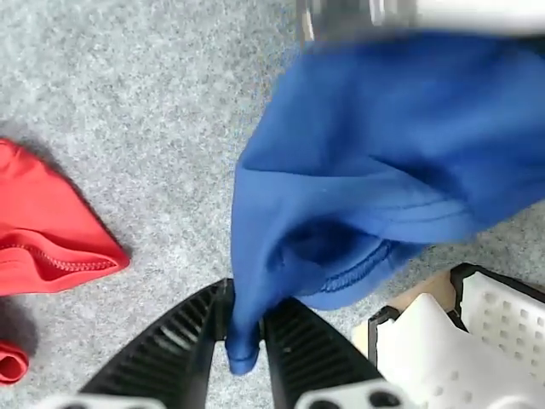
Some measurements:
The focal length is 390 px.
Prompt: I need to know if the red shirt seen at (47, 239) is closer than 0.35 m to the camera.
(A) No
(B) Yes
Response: B

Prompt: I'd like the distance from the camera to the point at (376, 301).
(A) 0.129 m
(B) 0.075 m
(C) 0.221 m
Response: C

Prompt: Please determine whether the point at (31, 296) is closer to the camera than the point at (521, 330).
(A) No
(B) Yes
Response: A

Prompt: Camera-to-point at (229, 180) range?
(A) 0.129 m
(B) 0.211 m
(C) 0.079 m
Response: B

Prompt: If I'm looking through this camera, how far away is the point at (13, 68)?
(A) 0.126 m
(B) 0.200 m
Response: B

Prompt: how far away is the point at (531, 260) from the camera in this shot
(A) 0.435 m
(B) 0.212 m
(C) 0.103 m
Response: B

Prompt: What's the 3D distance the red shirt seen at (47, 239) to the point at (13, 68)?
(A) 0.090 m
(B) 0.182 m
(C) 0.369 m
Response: A

